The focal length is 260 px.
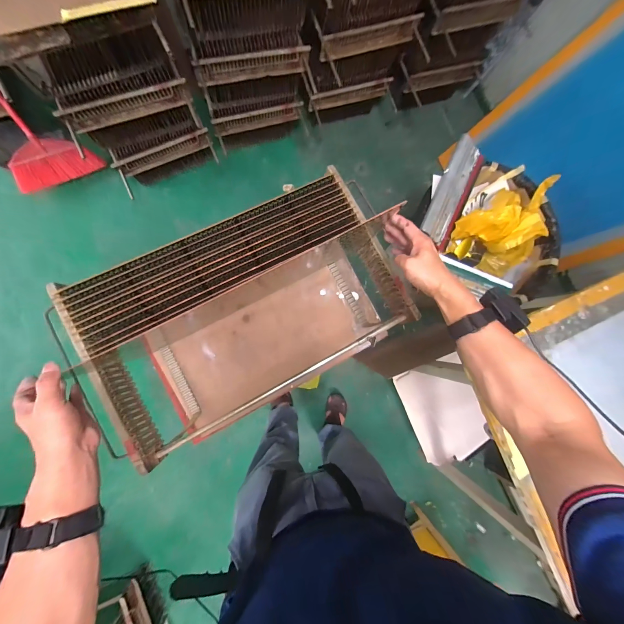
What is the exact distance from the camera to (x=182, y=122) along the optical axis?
1.066 metres

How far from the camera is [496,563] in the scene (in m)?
1.321

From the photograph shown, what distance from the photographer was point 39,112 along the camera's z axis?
46.89 inches

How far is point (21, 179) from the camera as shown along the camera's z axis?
3.831 feet

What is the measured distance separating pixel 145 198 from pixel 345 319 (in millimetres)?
1187

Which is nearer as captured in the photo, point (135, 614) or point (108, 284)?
point (108, 284)

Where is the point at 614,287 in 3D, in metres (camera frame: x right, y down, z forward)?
(0.616, -0.049, 0.539)

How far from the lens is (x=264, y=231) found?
563 mm

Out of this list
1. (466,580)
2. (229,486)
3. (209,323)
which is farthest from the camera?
(229,486)

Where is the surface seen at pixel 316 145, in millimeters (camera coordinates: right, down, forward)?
(23, -883, 1401)

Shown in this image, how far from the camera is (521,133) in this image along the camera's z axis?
1.392 m

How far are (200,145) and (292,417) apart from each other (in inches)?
50.41

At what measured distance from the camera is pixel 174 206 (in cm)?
134.9

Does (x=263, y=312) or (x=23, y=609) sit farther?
(x=263, y=312)

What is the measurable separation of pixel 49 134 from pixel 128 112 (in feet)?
2.248

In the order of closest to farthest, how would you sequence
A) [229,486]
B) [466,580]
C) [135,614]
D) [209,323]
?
[466,580] < [209,323] < [135,614] < [229,486]

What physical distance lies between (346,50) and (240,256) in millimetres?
1053

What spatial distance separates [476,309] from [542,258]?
78.7cm

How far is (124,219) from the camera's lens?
131.1 cm

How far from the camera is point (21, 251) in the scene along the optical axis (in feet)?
4.064

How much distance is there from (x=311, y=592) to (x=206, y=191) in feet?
5.016

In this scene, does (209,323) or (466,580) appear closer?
(466,580)

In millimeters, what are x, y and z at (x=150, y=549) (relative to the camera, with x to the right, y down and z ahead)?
(-812, 1192, 1329)
